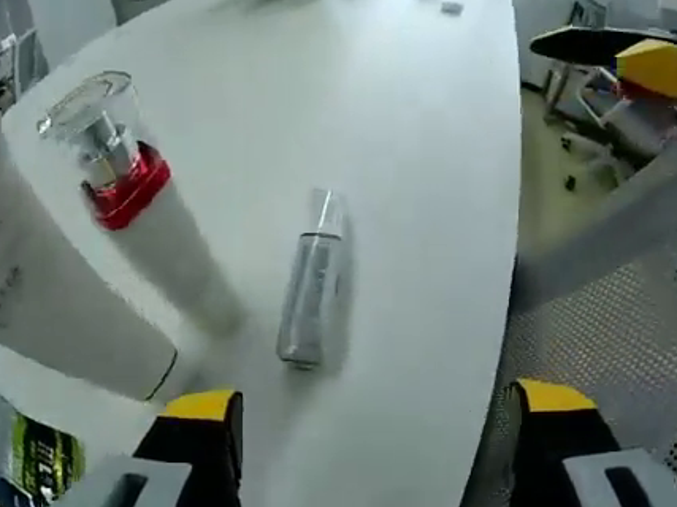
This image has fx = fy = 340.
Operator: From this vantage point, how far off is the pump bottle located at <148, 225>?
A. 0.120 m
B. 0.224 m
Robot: A
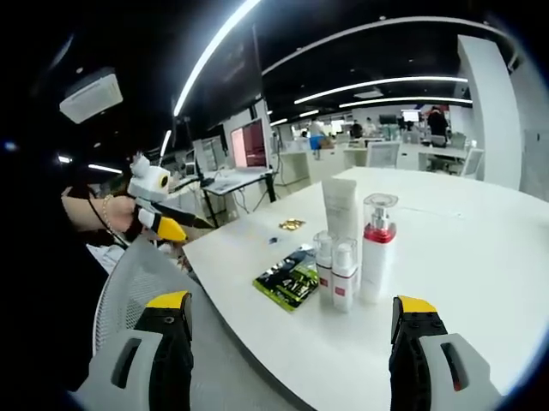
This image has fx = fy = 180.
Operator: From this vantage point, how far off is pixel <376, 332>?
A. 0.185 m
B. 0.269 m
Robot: A
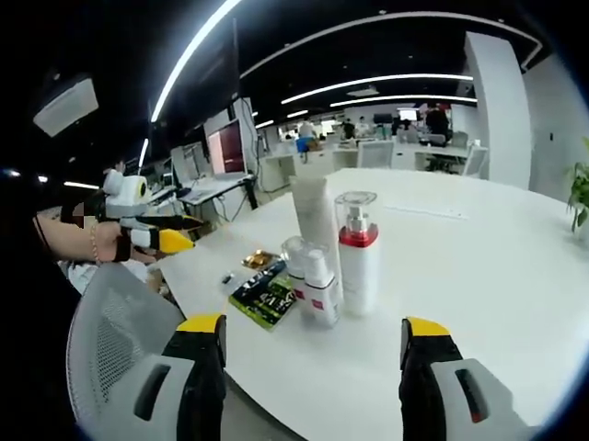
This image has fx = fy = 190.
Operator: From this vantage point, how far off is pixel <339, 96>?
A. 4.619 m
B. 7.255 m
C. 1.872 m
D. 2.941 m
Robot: A
